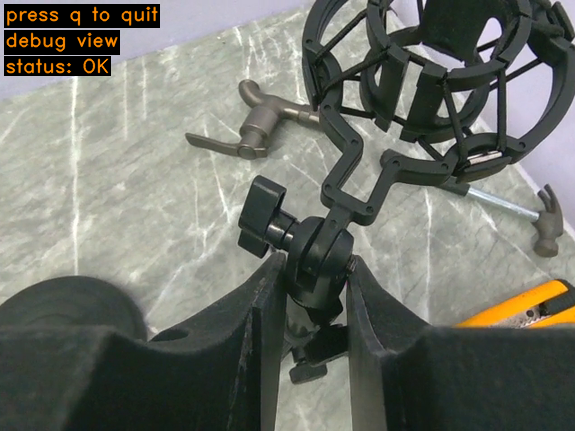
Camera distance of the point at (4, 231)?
The depth is 32.6 centimeters.

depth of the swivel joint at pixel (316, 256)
It's 11.6 centimeters away.

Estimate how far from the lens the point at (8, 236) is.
32.4 centimeters or so.

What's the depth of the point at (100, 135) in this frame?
It's about 36.1 centimeters away.

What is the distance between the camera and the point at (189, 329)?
Estimated at 8.1 centimeters.

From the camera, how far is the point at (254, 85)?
Roughly 36.3 centimeters from the viewpoint.

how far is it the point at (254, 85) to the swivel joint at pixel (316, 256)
roughly 28.2 centimeters

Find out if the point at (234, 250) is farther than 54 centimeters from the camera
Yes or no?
No.

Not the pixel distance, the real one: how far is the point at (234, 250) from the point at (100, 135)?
Around 16.4 centimeters.

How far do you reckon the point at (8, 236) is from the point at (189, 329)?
It comes to 31.2 centimeters.

